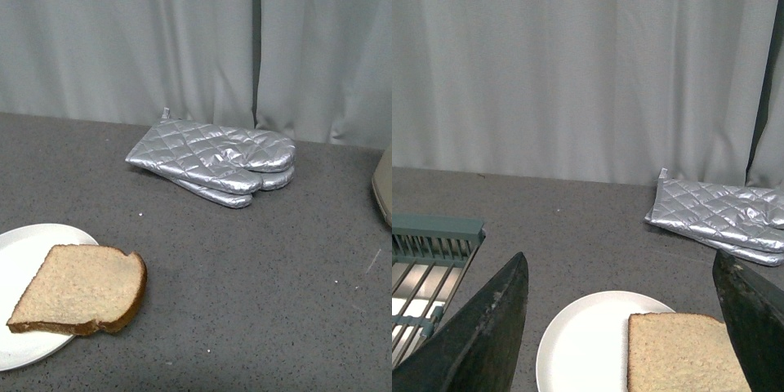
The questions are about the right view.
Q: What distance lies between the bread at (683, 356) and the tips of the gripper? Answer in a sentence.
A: That's about 11.5 inches.
